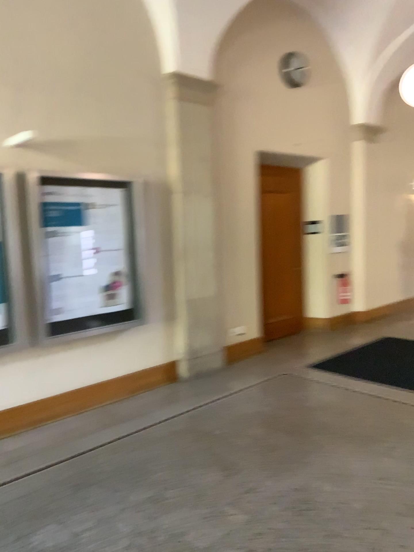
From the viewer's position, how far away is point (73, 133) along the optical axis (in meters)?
4.28

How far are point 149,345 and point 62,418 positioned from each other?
118cm

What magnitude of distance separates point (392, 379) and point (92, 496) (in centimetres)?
324

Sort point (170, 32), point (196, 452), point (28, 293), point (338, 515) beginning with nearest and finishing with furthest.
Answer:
point (338, 515)
point (196, 452)
point (28, 293)
point (170, 32)

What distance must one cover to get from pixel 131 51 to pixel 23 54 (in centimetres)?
116

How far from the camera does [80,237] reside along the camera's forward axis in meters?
4.28

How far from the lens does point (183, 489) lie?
295 centimetres

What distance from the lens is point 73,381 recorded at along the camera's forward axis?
171 inches

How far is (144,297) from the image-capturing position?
4.91 metres

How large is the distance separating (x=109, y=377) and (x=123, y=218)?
1.61 metres

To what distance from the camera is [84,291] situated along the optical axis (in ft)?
14.2

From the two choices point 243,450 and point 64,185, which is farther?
point 64,185

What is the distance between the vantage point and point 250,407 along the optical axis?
4258 millimetres

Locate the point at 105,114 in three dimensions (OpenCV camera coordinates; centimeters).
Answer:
(-98, -152, 452)

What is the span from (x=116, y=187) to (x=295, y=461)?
2979 millimetres

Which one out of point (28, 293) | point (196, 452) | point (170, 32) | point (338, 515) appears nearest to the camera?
point (338, 515)

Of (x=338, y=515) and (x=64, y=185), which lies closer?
(x=338, y=515)

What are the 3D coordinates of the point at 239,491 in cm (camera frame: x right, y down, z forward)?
(21, 139, 290)

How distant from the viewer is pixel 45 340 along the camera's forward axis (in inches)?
162

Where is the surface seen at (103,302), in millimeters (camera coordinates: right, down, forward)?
(-998, 311, 4492)

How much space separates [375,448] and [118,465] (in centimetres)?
187

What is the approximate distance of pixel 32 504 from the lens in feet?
9.36
